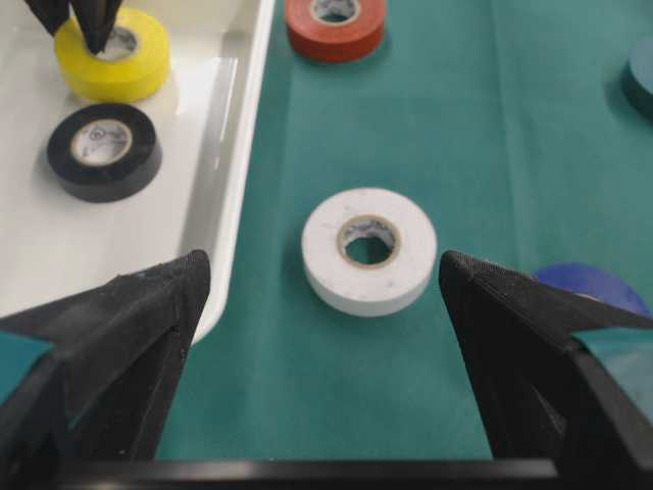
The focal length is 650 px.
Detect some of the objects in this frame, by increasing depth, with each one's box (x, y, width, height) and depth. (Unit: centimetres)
- white tape roll: [302, 189, 135, 127]; 35.5 cm
- blue tape roll: [535, 263, 115, 53]; 35.6 cm
- white plastic tray: [0, 0, 274, 341]; 39.4 cm
- black tape roll: [47, 104, 114, 98]; 42.3 cm
- red tape roll: [286, 0, 101, 63]; 46.5 cm

